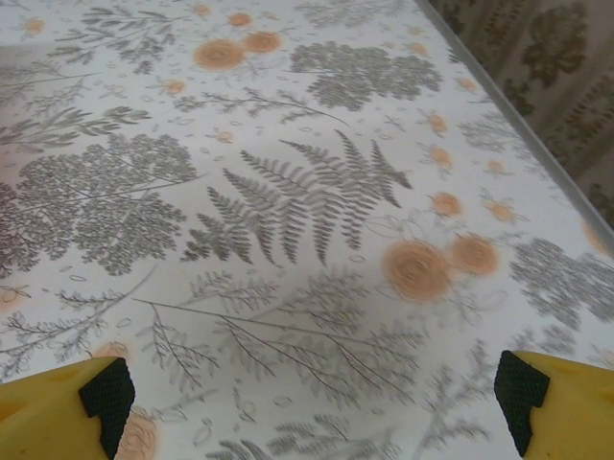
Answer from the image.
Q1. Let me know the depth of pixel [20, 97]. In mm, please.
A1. approx. 269 mm

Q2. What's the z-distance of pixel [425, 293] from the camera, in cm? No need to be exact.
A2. approx. 22 cm

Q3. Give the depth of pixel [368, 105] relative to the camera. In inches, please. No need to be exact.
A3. approx. 12 in

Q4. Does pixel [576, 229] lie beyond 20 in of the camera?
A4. no

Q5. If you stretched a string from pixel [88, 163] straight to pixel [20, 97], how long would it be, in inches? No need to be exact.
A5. approx. 3 in

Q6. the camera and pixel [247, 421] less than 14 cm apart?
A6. no

